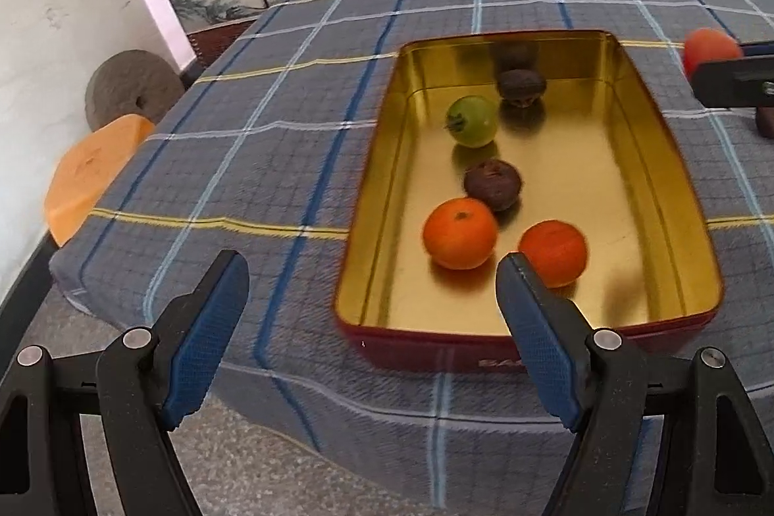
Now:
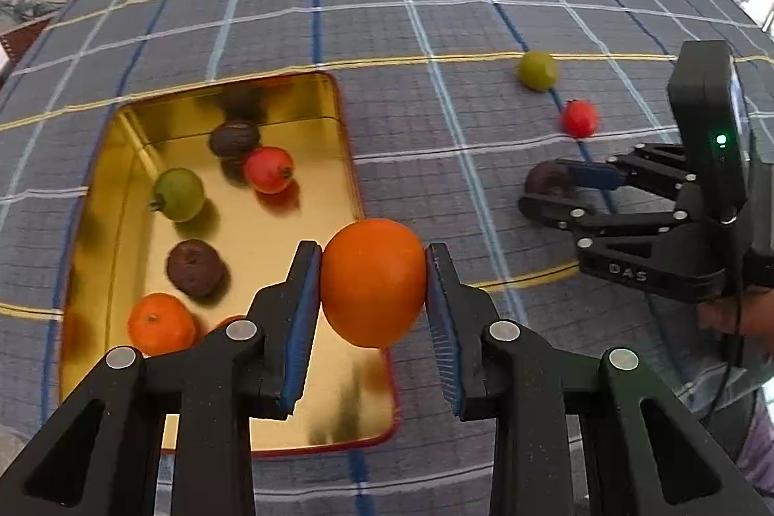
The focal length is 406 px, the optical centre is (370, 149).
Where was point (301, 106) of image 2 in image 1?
[577, 64]
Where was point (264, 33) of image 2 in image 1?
[518, 15]
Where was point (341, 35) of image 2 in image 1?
[588, 21]
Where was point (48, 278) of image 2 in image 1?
[298, 197]
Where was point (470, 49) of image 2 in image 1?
hidden
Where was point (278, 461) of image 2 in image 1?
hidden
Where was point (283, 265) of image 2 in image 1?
[577, 191]
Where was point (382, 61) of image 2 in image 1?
[630, 43]
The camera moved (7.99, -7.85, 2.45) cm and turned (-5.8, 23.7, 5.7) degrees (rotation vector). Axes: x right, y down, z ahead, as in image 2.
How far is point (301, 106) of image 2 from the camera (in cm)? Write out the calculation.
In image 1: (577, 64)
Lens distortion: too large to triangulate
Estimated depth ≈ 29.8 cm
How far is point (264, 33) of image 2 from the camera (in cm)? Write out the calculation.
In image 1: (518, 15)
Lens distortion: too large to triangulate
Estimated depth ≈ 39.6 cm
